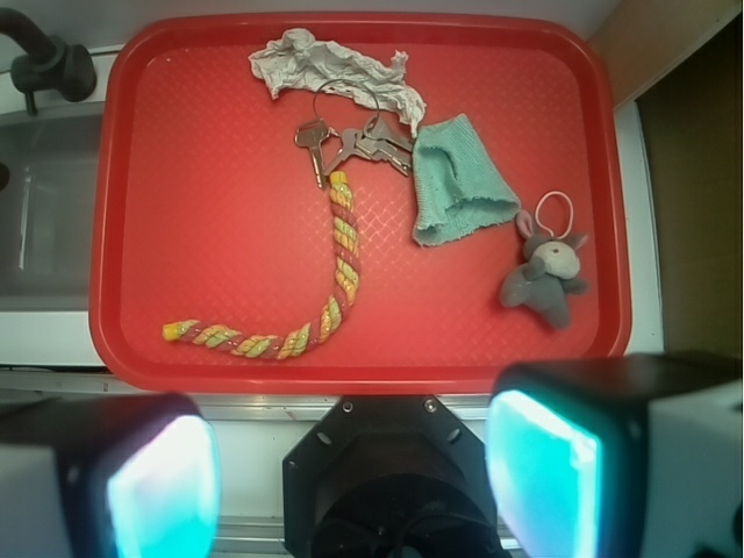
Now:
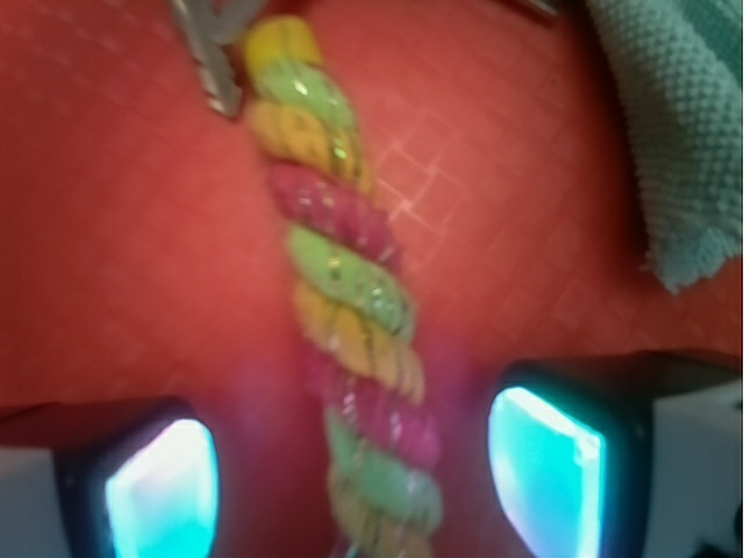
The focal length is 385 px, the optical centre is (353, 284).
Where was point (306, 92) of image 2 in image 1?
[343, 189]
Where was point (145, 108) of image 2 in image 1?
[301, 182]
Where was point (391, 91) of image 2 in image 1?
[363, 189]
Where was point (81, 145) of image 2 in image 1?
[283, 188]
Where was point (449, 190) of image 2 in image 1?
[373, 215]
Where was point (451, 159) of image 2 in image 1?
[375, 208]
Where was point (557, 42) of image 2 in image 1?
[408, 181]
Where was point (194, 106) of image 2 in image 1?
[314, 184]
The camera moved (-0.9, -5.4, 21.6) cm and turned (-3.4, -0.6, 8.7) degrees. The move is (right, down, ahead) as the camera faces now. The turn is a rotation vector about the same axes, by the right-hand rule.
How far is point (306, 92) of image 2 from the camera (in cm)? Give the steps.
In image 1: (343, 189)
Lens distortion: small
Without the rotation = (343, 189) rotated by (3.4, 0.6, -8.7) degrees = (331, 167)
Shift in y = 167 - 92 = 75 px
Pixels from centre = 167 - 284 = -117 px
Depth = (focal length * move down - pixels from centre * move ahead) / shift = (385 * (-5.4) - (-117) * 21.6) / 75 = (-2079 - (-2527.2)) / 75 = 448.2 / 75 = 6.0 cm
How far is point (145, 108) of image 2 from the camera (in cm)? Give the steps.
In image 1: (301, 182)
Lens distortion: too large to triangulate
Depth ≈ 7.1 cm
